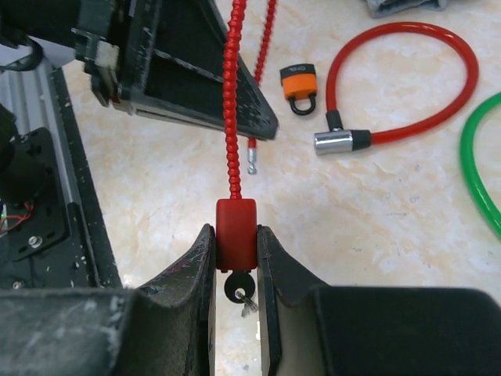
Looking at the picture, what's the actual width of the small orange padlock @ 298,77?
The width of the small orange padlock @ 298,77 is 1.6 in.

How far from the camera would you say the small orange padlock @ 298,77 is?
The distance from the camera to the small orange padlock @ 298,77 is 15.2 in.

